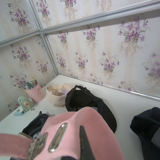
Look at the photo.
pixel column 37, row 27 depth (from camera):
69.2 cm
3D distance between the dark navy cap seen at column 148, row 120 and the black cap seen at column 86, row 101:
26.8 cm
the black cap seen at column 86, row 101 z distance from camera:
49.4 cm
